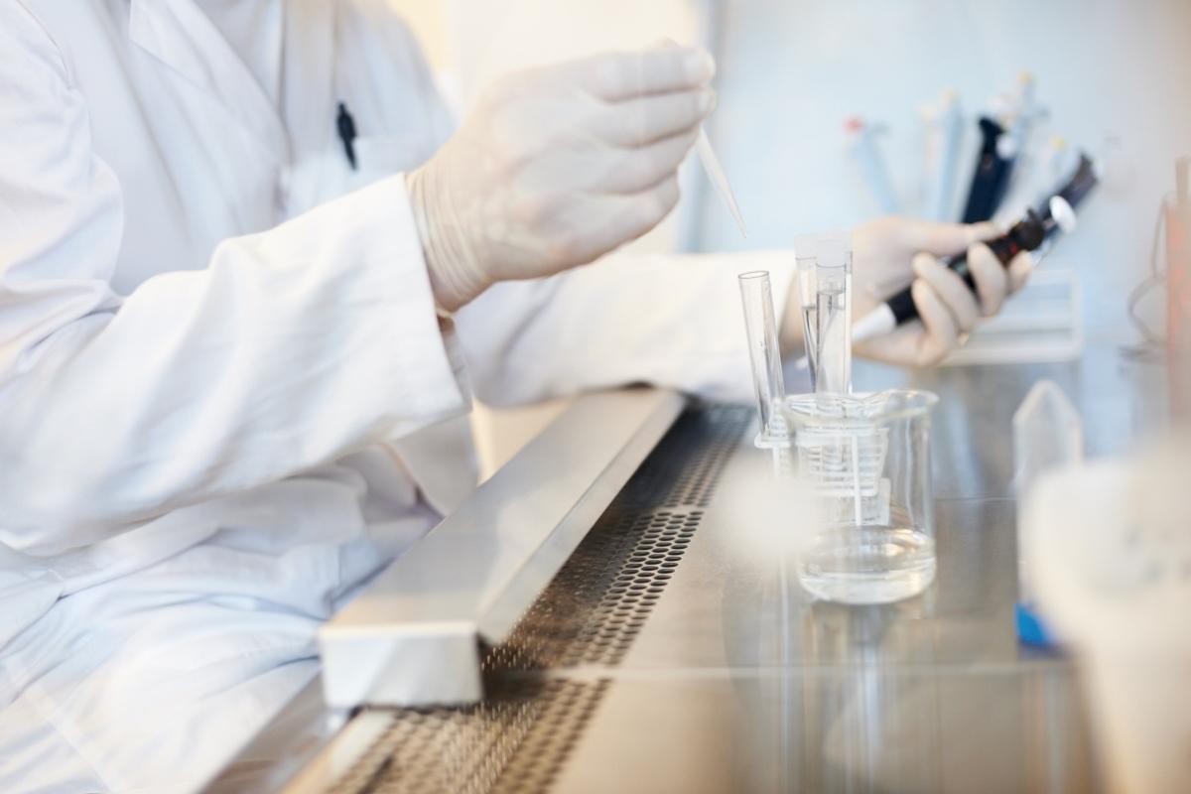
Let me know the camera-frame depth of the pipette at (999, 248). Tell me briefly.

Roughly 1295 millimetres from the viewpoint.

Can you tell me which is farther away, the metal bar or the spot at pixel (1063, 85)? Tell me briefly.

The spot at pixel (1063, 85) is the farther one.

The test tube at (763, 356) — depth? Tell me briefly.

Around 1084 millimetres.

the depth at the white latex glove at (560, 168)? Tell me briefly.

It's roughly 1077 millimetres from the lens.

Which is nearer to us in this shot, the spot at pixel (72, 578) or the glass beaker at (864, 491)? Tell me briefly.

The glass beaker at (864, 491), I think.

